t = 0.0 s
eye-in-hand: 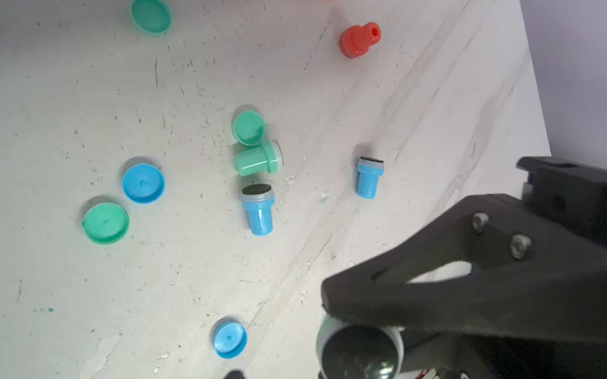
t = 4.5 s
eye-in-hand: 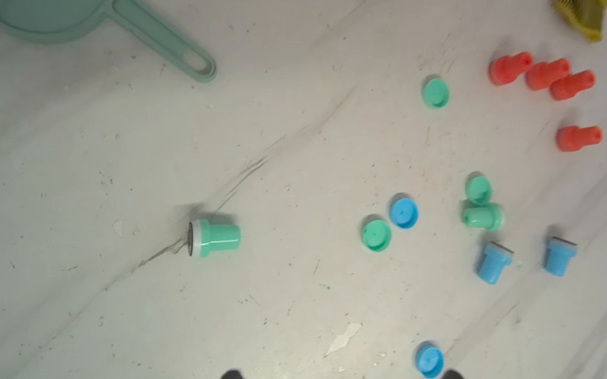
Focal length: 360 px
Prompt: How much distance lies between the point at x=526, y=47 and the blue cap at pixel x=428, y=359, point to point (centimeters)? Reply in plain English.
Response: 32.2 centimetres

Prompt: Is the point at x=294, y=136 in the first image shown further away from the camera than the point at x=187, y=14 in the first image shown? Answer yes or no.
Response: Yes

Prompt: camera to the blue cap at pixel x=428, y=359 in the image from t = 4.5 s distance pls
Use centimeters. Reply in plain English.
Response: Depth: 33.1 centimetres.

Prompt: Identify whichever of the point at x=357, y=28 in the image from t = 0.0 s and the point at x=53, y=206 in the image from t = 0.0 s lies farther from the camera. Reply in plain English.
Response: Probably the point at x=357, y=28 in the image from t = 0.0 s.

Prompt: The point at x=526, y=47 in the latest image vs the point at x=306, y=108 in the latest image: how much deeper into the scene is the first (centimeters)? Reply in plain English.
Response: The point at x=526, y=47 in the latest image is 5.6 centimetres farther back.

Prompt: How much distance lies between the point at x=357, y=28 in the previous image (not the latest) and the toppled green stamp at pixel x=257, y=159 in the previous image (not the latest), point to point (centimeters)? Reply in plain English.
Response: Around 14.9 centimetres.

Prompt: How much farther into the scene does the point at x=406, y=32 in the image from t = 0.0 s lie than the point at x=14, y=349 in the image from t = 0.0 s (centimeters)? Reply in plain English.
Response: The gap is 13.8 centimetres.

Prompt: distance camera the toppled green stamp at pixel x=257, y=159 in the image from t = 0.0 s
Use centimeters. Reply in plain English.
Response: Around 29.4 centimetres.

